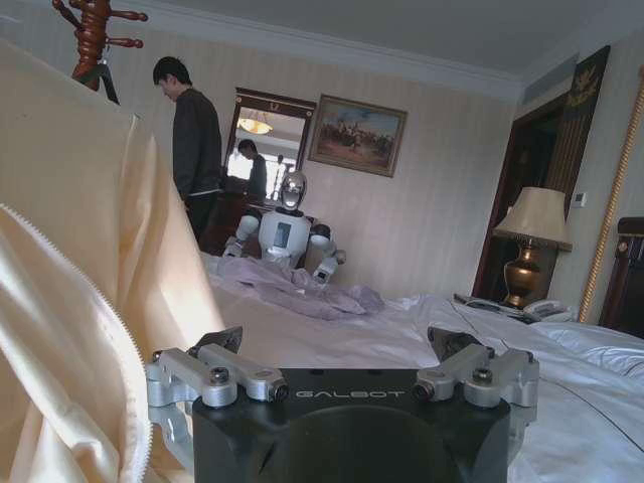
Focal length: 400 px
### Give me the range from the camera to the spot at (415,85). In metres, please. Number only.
3.6

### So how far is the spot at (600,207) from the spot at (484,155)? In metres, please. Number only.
1.6

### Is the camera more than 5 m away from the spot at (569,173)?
No

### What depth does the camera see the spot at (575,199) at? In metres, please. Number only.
2.4

